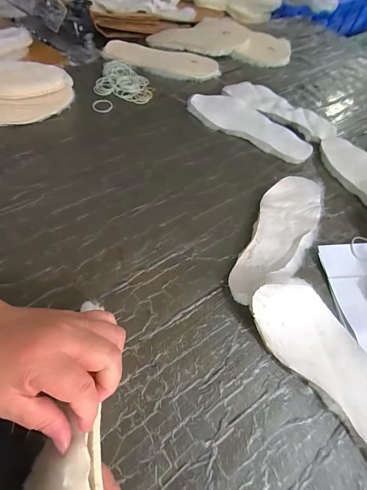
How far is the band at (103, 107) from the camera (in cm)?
60.0
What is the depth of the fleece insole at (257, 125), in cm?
59.0
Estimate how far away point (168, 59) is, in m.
0.686
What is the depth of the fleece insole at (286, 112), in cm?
63.1
